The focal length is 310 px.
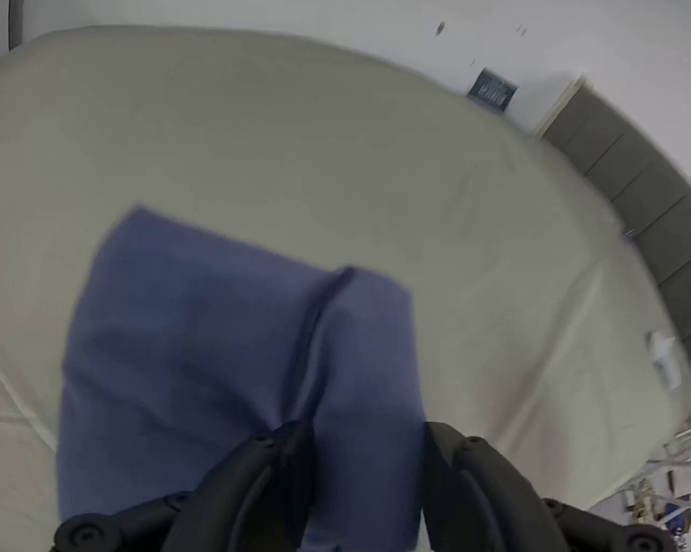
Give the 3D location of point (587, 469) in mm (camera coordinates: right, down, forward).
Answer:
(268, 214, 221)

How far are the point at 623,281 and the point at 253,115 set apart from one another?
78.9 centimetres

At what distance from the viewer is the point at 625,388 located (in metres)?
0.319

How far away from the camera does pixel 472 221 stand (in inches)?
15.04

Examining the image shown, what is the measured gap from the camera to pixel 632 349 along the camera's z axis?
0.385 meters

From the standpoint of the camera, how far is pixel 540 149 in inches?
32.23

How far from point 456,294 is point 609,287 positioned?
443 millimetres

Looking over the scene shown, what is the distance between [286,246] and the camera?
0.252 meters

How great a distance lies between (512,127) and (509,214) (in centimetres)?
65.0

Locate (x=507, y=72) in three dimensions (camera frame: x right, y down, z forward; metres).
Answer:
(0.593, -0.799, 0.899)

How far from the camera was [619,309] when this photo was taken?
1.422 feet

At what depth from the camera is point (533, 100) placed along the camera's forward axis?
3.208ft

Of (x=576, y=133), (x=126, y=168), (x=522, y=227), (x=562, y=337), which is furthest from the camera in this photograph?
(x=576, y=133)

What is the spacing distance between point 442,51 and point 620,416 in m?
1.149

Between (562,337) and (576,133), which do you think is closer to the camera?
(562,337)

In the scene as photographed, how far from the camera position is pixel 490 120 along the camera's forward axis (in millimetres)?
780

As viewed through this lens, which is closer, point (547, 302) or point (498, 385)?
point (498, 385)

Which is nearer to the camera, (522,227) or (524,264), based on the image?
(524,264)

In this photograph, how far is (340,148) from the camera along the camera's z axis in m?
0.372

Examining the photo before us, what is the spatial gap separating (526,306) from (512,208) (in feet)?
0.688

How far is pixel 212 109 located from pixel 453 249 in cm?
34.9

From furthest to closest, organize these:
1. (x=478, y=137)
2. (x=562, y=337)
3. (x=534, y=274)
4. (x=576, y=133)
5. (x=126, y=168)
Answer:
(x=576, y=133)
(x=478, y=137)
(x=534, y=274)
(x=562, y=337)
(x=126, y=168)

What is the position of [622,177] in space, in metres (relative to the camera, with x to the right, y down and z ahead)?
(0.847, -0.330, 0.660)
